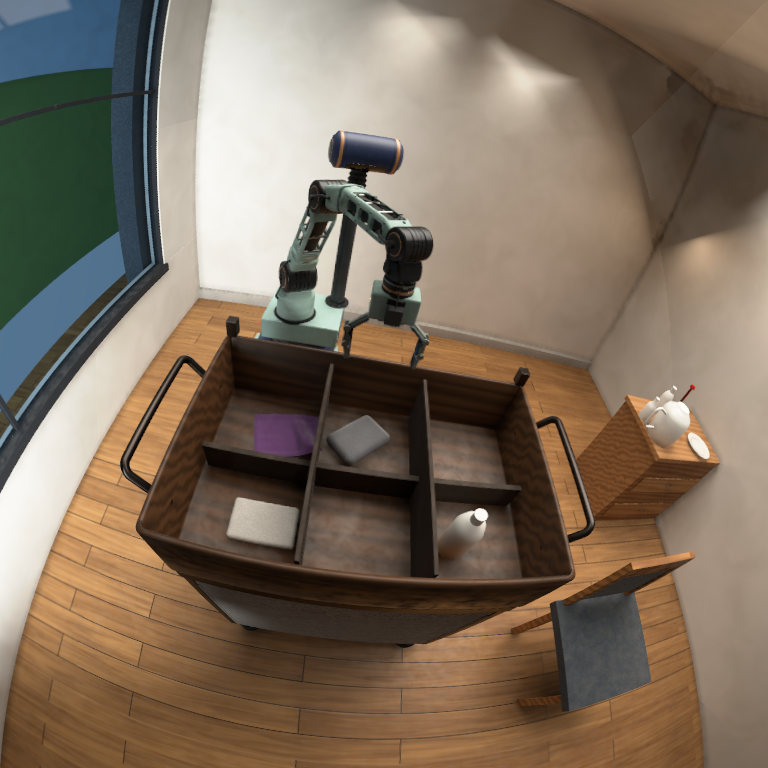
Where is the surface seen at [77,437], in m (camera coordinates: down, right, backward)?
(0.299, -1.714, -1.533)

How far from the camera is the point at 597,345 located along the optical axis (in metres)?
3.316

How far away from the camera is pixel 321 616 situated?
885 millimetres

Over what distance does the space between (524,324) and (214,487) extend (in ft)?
10.001

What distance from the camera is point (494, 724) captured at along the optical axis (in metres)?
1.140

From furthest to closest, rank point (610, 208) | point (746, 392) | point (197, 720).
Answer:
point (610, 208)
point (746, 392)
point (197, 720)

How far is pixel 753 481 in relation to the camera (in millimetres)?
1380

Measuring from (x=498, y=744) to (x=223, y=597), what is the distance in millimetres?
1483

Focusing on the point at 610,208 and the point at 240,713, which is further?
the point at 610,208

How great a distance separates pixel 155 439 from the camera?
1918 mm

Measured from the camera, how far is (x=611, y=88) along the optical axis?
1.687 meters

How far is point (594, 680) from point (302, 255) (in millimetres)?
1916

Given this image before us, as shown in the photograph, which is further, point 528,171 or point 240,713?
point 528,171

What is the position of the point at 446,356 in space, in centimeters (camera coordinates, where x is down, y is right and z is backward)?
(-23.4, 53.3, -309.0)

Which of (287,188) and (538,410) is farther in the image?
(538,410)

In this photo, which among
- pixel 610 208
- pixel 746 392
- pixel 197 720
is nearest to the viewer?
pixel 197 720

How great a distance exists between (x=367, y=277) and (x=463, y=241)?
0.839 metres

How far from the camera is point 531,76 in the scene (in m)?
1.752

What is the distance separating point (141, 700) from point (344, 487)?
4.831ft

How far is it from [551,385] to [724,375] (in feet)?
5.222

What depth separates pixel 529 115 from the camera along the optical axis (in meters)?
1.960

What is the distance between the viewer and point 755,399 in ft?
4.821

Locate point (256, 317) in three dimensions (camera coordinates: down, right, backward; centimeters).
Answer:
(-56.7, -108.8, -296.6)
